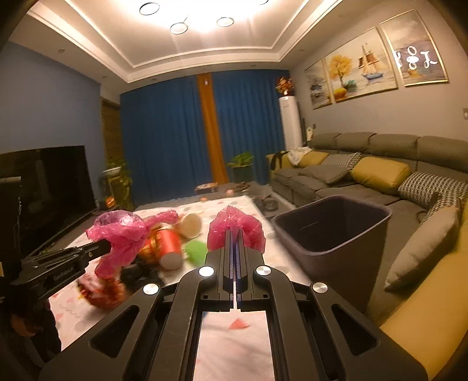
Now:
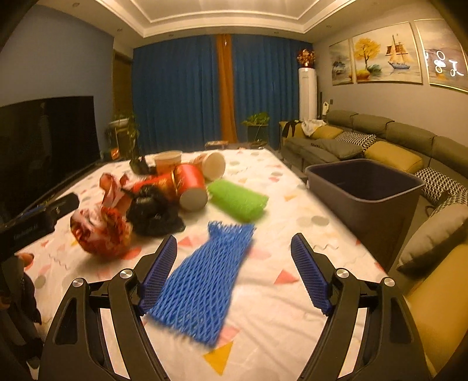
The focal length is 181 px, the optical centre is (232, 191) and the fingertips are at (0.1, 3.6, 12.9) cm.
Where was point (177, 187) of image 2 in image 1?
[157, 251]
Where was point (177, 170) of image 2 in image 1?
[158, 235]
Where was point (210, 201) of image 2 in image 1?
[186, 260]
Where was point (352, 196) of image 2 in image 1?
[304, 250]
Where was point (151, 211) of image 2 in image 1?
[138, 274]
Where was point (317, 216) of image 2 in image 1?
[278, 265]
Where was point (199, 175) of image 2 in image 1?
[176, 238]
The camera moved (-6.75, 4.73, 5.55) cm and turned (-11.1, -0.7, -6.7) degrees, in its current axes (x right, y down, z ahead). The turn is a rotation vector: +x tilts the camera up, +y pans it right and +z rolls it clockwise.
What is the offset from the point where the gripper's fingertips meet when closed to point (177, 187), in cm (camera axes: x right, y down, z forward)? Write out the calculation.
In image 1: (157, 251)
Lens distortion: too large to triangulate
Depth: about 30.9 cm
Right of the camera: about -9.8 cm
Down from the camera: about -0.7 cm
From the fingertips = (right, down, depth) - fingertips = (-9.8, -0.7, 30.9) - (0.1, 3.6, 12.9) = (-9.9, -4.3, 18.0) cm
If I closed now, would that point be between the fingertips? no
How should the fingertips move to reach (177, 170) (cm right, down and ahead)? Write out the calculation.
In image 1: (158, 235)
Lens distortion: too large to triangulate
Depth: about 33.4 cm
Right of the camera: about -10.5 cm
Down from the camera: about -4.0 cm
From the fingertips = (right, down, depth) - fingertips = (-10.5, -4.0, 33.4) - (0.1, 3.6, 12.9) = (-10.6, -7.6, 20.5) cm
If I closed now, would that point be between the fingertips? no
